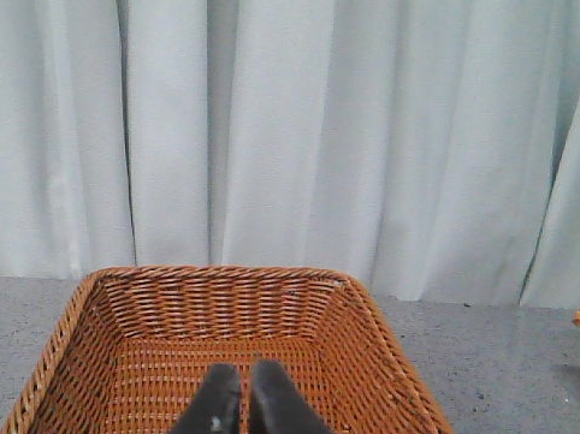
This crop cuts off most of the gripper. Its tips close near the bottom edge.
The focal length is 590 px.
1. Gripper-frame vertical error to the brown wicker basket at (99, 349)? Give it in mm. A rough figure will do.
down: 149 mm
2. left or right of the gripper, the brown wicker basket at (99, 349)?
left
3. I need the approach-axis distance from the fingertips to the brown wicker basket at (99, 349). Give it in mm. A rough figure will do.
309 mm
